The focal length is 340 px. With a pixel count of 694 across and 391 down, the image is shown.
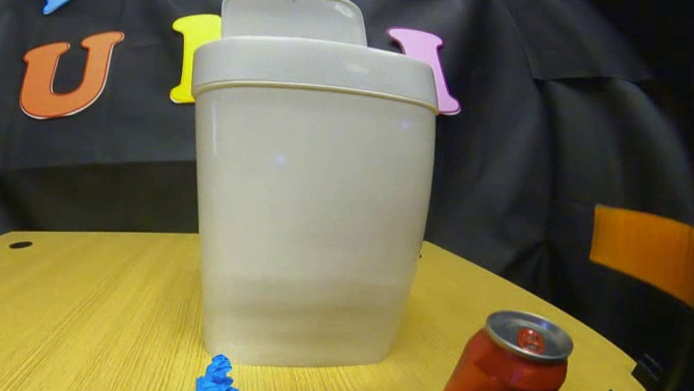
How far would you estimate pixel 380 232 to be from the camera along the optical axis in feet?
0.800

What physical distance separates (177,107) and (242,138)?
22.17 inches

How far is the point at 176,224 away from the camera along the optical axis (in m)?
0.646

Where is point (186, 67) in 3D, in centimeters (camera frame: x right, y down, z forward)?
(-33.1, -36.0, 66.2)

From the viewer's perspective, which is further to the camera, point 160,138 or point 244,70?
point 160,138

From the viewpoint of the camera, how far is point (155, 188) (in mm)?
625

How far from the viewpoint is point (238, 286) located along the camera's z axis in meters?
0.225

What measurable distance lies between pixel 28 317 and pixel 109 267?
0.627 ft

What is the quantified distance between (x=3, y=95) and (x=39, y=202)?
1.235 feet

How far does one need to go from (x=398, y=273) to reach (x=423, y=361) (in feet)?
0.375

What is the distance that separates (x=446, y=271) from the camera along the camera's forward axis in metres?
0.575

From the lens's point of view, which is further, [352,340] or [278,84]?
[352,340]

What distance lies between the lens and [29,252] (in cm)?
37.7

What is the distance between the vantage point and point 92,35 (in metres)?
0.585

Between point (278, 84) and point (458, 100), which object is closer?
point (278, 84)

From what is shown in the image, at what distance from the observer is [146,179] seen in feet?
2.020

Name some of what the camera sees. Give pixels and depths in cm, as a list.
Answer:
- white garbage bin (315,216): 22.8 cm

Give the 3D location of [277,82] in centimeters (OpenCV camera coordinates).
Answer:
(-3.9, -8.6, 20.7)
